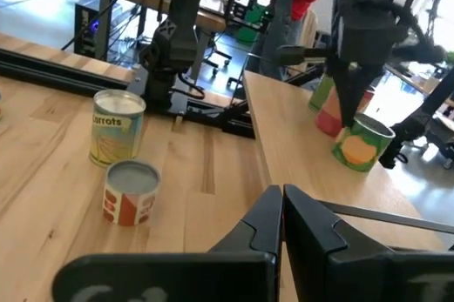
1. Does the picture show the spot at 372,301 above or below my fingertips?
below
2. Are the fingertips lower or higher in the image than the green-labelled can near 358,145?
lower
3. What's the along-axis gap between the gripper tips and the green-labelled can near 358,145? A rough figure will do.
~25 cm
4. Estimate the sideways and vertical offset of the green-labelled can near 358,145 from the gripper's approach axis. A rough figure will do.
12 cm right, 7 cm down
